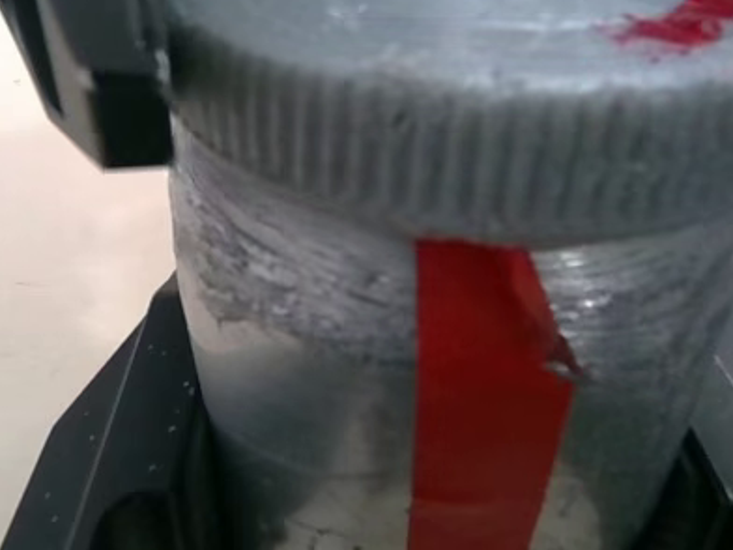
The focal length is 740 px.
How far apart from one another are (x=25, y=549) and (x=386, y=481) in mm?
28

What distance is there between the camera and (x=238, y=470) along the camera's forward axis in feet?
0.209

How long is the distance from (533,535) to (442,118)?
34mm

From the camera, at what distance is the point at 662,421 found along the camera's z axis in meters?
0.059

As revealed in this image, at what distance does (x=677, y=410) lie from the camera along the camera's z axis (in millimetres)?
59

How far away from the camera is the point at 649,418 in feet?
0.189

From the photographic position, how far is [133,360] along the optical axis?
0.223 feet

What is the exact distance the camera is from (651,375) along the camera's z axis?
56 mm

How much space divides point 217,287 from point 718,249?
0.125 feet

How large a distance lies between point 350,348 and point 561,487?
20mm

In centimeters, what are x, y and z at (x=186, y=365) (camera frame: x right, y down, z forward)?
(-1.6, 0.8, 6.7)

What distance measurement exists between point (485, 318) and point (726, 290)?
0.020 meters

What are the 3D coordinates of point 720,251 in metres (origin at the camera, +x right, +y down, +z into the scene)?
(0.027, -0.002, 0.057)

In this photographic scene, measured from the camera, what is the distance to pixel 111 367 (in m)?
0.068

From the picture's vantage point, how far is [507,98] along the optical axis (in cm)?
4.9

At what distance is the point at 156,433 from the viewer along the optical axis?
0.062 meters

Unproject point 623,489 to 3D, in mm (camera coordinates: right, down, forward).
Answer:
(21, 17, 61)
